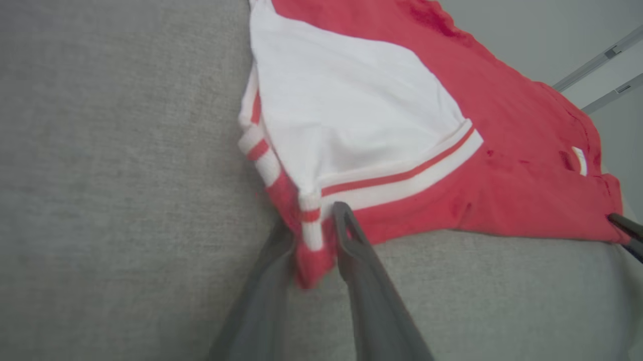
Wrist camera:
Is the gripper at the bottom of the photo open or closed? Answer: It is nearly closed, with its fingertips close together around the edge of the fabric.
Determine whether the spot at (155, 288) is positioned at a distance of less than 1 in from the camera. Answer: No.
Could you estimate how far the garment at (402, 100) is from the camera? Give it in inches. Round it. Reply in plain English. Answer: Close to 5 in.
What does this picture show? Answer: A red and white piece of clothing with striped trim lies on a grey surface, with dark gripper fingers at one edge of it.
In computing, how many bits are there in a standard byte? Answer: Eight bits
